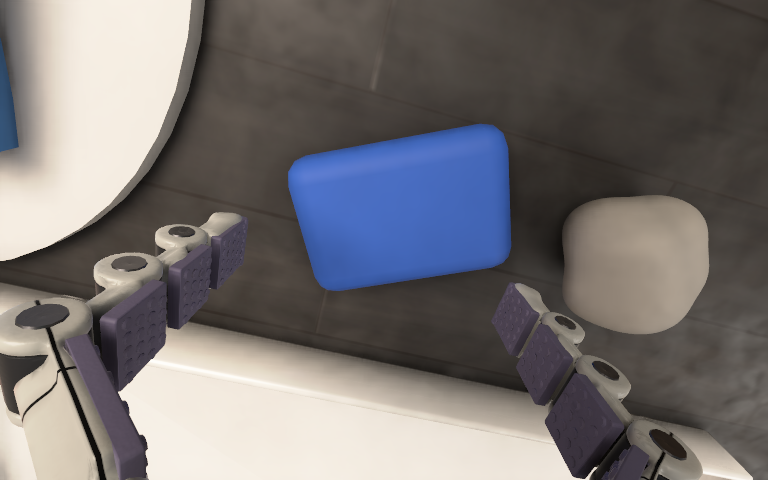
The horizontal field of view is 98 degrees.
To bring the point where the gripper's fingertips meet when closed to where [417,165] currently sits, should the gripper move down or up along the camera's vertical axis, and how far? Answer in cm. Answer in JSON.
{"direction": "up", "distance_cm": 5.5}

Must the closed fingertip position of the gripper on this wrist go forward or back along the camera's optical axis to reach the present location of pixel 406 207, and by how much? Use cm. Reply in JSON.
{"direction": "forward", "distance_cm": 4.1}

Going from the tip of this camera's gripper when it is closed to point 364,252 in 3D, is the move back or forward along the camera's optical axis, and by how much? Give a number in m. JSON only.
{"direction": "forward", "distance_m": 0.052}

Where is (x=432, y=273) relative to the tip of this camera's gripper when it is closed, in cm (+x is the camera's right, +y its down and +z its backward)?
(3.3, 0.7, -6.0)

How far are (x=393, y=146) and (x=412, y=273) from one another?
0.254ft

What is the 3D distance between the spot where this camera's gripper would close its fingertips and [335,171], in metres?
0.067

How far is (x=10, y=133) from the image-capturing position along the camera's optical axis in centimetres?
18.4

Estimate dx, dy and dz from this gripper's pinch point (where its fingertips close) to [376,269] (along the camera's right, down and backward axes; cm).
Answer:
(-0.2, 0.4, -5.7)

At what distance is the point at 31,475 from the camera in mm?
307

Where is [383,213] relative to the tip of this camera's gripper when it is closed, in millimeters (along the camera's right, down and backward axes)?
(2, -30, -43)

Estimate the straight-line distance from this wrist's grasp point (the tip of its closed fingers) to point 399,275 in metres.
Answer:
0.062

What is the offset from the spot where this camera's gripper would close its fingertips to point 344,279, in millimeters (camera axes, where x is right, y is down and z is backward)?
(-22, 10, -60)

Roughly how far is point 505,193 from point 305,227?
0.118m

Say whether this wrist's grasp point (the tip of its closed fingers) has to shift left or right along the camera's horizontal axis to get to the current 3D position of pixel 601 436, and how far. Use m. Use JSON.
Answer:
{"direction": "right", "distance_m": 0.060}

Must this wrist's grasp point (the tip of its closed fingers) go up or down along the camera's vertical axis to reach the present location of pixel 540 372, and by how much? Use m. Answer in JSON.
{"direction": "down", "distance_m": 0.032}

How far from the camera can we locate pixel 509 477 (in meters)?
0.321

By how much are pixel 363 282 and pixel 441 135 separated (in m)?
0.099

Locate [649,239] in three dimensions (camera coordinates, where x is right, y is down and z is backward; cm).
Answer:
(13.0, 0.0, -16.4)

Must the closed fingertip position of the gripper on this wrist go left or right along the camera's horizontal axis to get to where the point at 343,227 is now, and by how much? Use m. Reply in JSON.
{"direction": "left", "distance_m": 0.021}

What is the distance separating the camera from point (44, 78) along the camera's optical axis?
17.6 centimetres
